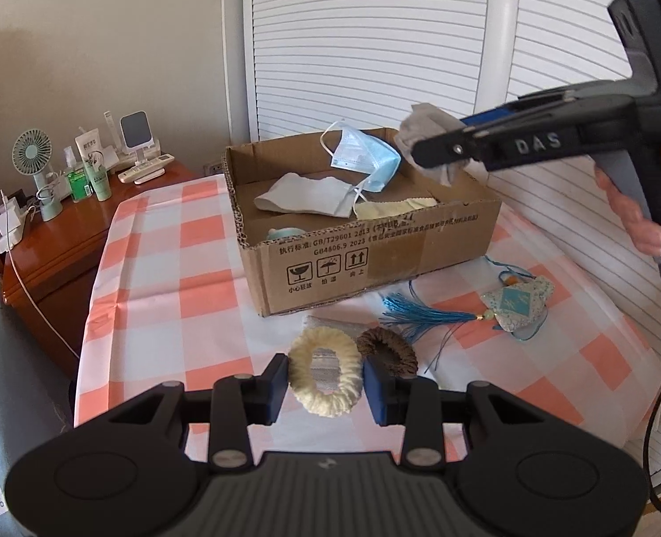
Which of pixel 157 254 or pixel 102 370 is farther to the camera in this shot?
pixel 157 254

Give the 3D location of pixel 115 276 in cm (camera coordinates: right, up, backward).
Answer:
(-23.8, -0.6, -31.0)

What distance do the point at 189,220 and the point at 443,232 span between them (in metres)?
0.305

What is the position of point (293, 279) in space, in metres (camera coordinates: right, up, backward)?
(-0.029, -0.008, -0.258)

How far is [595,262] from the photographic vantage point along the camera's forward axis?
41.5cm

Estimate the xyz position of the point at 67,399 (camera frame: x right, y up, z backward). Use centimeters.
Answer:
(-53.0, -25.6, -46.4)

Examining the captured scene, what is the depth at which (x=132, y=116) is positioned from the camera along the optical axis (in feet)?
1.878

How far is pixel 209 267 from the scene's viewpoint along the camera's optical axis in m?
0.328

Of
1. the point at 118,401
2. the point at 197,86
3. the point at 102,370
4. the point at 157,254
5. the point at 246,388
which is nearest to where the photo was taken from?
the point at 246,388

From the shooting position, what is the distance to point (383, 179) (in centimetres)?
37.7

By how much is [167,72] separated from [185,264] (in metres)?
0.775

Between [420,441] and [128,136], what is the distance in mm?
773

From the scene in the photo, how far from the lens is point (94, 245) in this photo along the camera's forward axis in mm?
470

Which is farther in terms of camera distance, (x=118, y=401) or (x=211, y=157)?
(x=211, y=157)

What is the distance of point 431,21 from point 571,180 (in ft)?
1.214

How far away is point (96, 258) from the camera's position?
0.484m

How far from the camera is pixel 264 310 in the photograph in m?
0.268

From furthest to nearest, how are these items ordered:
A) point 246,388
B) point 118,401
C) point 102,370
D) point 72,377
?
point 72,377 > point 102,370 > point 118,401 > point 246,388

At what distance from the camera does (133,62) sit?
659 millimetres

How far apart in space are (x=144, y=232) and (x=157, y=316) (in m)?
0.159

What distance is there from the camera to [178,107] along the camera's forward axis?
839mm

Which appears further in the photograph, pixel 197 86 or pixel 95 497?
pixel 197 86

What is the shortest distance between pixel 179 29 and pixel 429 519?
1.080 meters
